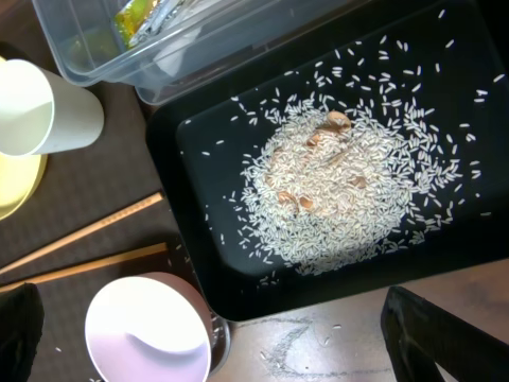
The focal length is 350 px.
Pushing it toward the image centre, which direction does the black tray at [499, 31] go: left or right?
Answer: left
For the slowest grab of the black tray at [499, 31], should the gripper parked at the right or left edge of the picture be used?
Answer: left
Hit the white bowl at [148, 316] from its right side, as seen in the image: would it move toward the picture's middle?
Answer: no
